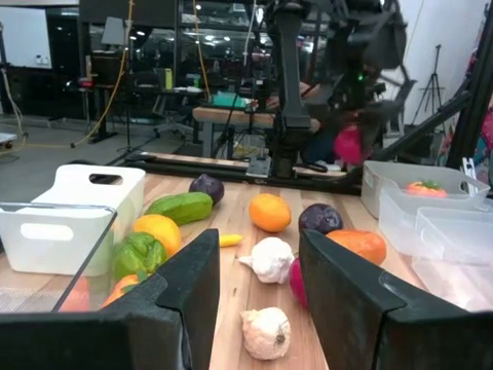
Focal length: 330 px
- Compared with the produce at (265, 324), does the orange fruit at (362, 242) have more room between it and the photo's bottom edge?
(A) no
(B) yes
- B
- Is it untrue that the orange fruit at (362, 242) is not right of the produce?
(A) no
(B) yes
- B
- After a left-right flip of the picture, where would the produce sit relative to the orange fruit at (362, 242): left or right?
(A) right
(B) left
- A
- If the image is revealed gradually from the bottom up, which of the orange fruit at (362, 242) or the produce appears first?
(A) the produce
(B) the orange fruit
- A
